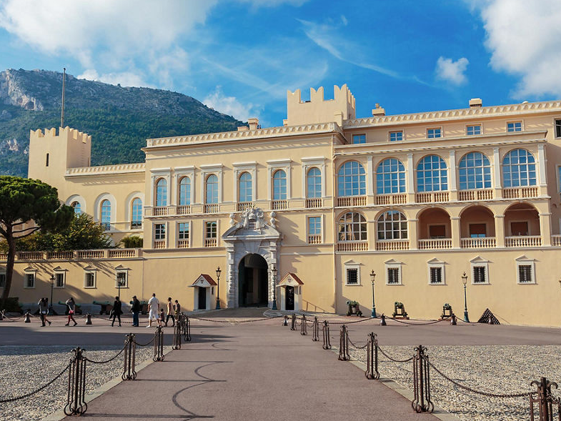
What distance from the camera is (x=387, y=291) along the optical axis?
127 ft

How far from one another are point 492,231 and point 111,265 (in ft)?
97.2

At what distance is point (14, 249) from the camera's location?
146 feet

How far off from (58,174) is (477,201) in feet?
126

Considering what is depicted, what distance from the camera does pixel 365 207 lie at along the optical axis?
40.6 metres

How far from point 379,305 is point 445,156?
1155 cm

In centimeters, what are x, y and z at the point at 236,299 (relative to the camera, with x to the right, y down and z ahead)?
(-332, 677, 4176)

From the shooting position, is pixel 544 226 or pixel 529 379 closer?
pixel 529 379

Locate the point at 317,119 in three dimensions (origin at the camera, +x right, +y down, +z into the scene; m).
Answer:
(3.18, -7.82, 47.84)

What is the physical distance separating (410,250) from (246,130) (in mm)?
16292

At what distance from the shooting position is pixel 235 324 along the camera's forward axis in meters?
34.4

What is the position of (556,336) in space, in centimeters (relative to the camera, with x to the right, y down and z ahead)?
(1302, 595, 2649)

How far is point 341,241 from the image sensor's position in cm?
4094

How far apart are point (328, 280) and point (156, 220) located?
49.0 ft

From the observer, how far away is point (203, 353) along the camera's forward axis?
57.2ft

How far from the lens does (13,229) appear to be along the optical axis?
2018 inches

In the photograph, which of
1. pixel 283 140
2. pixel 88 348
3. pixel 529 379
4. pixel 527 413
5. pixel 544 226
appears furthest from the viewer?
pixel 283 140

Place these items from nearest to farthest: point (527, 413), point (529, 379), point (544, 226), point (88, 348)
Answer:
point (527, 413), point (529, 379), point (88, 348), point (544, 226)

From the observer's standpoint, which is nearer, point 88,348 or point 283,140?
point 88,348

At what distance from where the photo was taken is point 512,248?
121 feet

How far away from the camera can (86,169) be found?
173 feet

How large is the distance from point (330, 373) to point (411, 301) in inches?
1045

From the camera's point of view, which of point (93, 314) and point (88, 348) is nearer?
point (88, 348)
